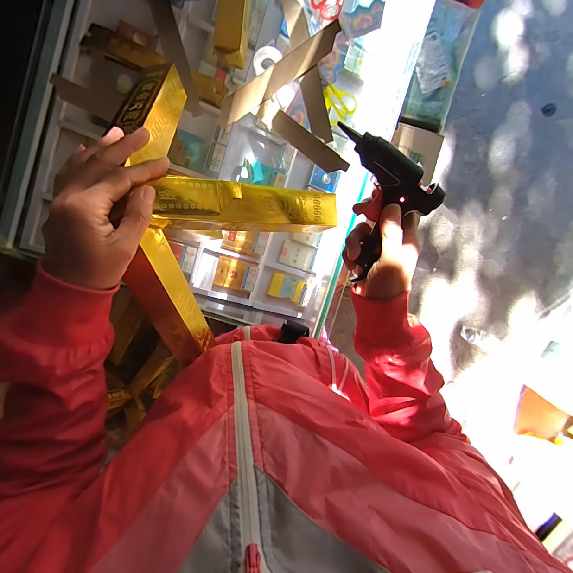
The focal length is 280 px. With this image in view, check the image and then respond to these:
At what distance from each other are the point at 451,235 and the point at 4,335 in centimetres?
143.0

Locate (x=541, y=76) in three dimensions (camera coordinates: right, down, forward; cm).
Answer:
(109.6, -90.3, 119.8)

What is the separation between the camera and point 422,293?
1272 mm

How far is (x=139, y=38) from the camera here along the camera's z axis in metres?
0.496

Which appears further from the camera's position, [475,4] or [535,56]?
[535,56]

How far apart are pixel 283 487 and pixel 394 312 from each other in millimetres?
188

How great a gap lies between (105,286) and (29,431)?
144mm

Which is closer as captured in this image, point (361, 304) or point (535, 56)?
point (361, 304)

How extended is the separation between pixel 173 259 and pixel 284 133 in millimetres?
299

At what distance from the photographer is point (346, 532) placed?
0.554 ft

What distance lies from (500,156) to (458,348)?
861 millimetres

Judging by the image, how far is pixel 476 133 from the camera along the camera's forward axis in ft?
4.004

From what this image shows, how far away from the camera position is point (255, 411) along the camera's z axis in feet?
0.755

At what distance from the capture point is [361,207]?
296 mm

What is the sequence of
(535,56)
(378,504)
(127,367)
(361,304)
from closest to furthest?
(378,504)
(361,304)
(127,367)
(535,56)

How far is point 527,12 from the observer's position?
47.25 inches

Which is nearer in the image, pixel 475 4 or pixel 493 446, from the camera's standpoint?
pixel 475 4

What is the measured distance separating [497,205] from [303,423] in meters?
1.433

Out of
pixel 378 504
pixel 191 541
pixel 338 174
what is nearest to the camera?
pixel 191 541

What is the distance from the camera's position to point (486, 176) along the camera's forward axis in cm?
123.5

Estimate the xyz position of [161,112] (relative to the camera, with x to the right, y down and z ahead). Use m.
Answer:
(-0.145, -0.202, 0.324)

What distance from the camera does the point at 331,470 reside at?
18.8cm

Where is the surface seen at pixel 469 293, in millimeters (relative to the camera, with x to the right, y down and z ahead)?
(808, 32, 1233)
